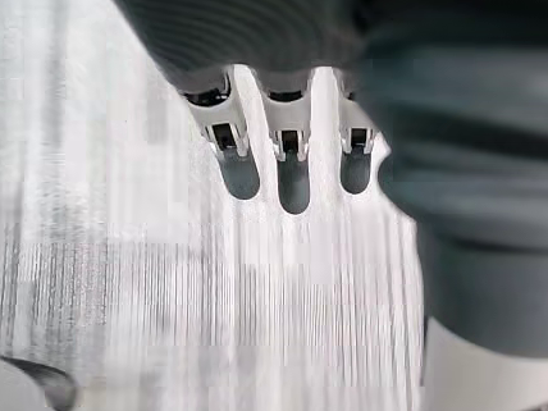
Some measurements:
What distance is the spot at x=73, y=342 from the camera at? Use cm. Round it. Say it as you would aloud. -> Fifty-one centimetres.
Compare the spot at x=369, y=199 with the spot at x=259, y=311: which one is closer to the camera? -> The spot at x=259, y=311.
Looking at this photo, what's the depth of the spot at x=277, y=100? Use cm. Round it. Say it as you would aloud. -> Thirteen centimetres.
